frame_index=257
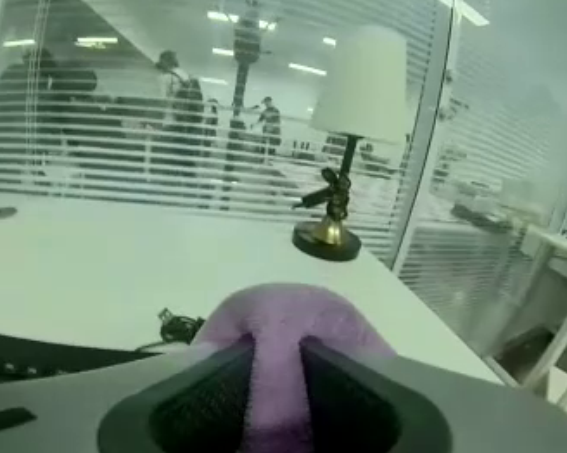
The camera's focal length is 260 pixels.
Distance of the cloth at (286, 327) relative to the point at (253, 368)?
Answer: 0.021 meters
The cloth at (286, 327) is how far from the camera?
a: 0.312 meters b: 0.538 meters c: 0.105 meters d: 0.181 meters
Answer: c: 0.105 meters
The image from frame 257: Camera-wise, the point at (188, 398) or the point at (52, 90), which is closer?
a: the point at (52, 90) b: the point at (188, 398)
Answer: b: the point at (188, 398)
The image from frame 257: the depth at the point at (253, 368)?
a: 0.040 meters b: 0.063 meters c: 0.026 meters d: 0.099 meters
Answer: d: 0.099 meters
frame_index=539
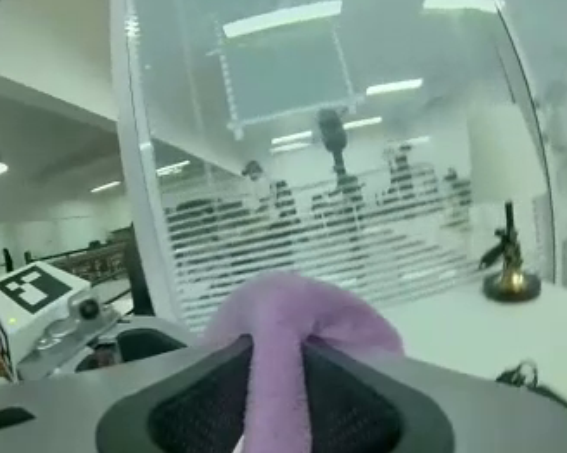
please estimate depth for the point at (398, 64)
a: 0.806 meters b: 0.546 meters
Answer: b: 0.546 meters
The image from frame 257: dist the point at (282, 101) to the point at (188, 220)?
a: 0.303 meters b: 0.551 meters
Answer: a: 0.303 meters
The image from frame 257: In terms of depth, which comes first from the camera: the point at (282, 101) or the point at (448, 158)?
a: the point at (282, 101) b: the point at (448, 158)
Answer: a: the point at (282, 101)
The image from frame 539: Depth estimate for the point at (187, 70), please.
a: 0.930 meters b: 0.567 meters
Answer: b: 0.567 meters
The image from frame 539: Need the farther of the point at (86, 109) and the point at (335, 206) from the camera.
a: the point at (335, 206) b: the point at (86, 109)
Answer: b: the point at (86, 109)
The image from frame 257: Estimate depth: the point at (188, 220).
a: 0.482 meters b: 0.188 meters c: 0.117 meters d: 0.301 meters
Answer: a: 0.482 meters
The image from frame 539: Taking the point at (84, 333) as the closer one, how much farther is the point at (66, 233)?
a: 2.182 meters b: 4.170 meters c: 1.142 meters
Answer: a: 2.182 meters
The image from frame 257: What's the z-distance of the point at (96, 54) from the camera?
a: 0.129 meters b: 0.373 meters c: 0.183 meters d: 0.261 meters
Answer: b: 0.373 meters
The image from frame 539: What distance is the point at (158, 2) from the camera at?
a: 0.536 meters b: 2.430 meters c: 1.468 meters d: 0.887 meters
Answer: a: 0.536 meters
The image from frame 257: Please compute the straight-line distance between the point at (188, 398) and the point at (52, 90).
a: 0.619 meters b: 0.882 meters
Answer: a: 0.619 meters
